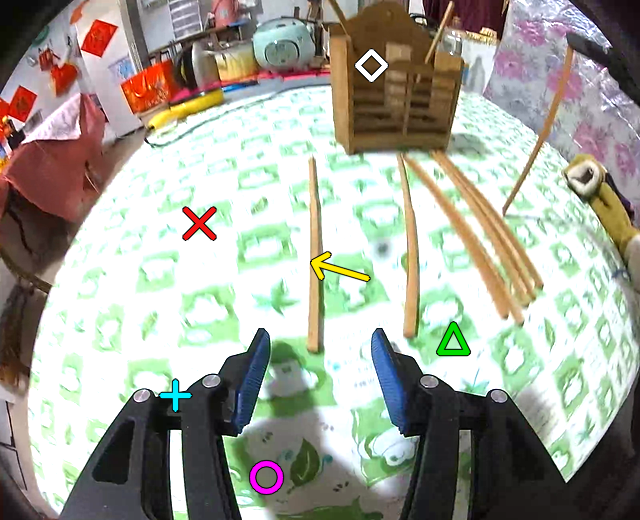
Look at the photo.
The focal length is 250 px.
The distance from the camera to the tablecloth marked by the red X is 19 centimeters.
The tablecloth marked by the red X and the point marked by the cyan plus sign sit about 16 centimeters from each other.
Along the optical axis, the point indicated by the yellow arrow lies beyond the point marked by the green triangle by 4 centimeters.
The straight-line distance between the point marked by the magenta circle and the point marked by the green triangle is 13 centimeters.
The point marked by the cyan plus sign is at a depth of 7 centimeters.
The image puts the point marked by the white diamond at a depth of 17 centimeters.
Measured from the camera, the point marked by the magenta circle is 9 centimeters away.
